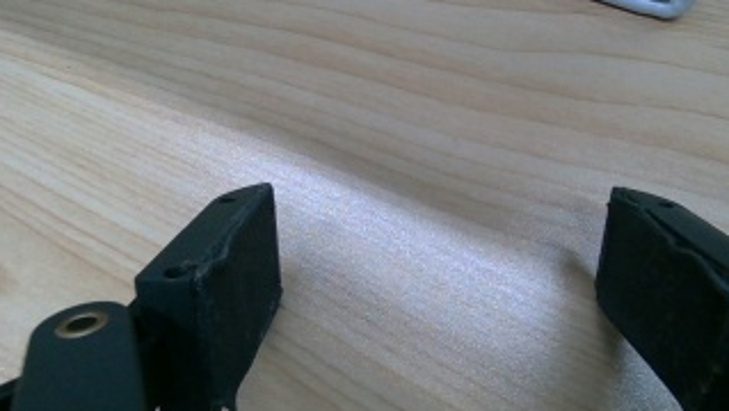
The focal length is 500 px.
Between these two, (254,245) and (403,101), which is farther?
(403,101)

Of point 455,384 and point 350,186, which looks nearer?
point 455,384

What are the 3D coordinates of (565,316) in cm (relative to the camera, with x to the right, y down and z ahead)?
(4.2, 2.3, 10.0)

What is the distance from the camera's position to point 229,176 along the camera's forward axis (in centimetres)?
12.1

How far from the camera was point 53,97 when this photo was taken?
0.446 feet

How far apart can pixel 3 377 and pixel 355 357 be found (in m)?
0.069

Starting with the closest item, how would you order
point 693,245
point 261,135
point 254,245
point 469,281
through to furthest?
point 693,245, point 254,245, point 469,281, point 261,135

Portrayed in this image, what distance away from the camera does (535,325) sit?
10.0 centimetres

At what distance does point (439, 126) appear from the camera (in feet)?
0.407

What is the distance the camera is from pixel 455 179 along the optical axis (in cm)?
11.7

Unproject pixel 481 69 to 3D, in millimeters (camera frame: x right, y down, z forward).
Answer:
(32, -37, 132)

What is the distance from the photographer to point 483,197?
0.374ft

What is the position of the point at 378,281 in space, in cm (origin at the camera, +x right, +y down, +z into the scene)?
(0.3, 1.6, 10.6)

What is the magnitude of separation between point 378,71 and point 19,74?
0.097 metres

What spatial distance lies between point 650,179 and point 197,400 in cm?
10.6

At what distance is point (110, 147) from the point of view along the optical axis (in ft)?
0.417

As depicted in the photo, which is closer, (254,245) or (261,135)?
(254,245)

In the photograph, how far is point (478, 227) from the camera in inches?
4.35

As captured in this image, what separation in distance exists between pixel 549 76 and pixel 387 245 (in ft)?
0.214

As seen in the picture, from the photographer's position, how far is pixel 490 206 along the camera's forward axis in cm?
11.3

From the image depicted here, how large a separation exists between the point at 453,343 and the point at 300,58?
0.282ft

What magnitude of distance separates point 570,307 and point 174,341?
0.076 meters

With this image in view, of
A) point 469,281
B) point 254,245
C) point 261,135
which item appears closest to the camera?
point 254,245
